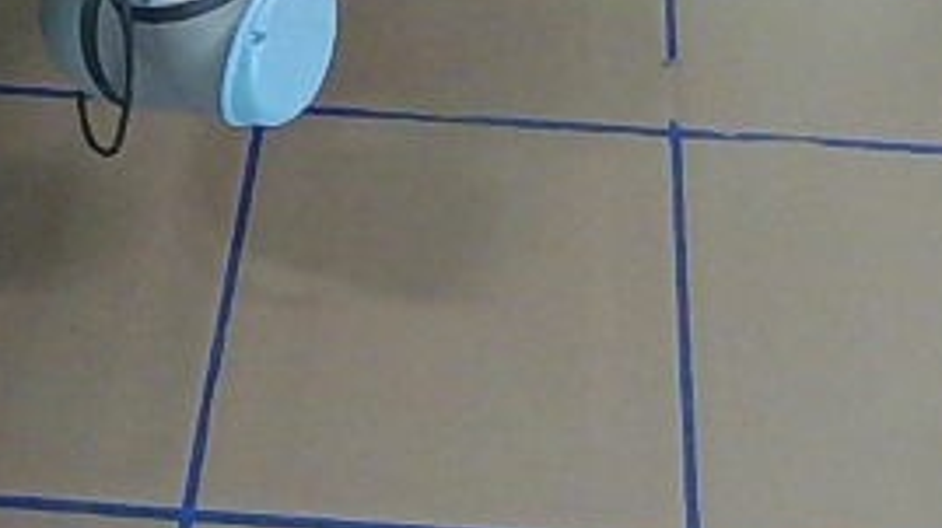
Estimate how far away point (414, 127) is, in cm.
123.5
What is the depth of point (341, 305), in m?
1.126
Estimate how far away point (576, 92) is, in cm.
126.4
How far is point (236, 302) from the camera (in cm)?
113.1
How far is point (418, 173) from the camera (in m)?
1.208
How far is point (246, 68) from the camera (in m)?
0.833
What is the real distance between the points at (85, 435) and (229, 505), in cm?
13.6
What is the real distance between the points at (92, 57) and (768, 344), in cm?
61.4
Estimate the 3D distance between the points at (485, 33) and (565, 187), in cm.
20.1
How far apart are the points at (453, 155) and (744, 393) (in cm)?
34.3
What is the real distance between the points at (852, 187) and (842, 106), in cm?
9.7
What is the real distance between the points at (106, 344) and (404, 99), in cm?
36.5
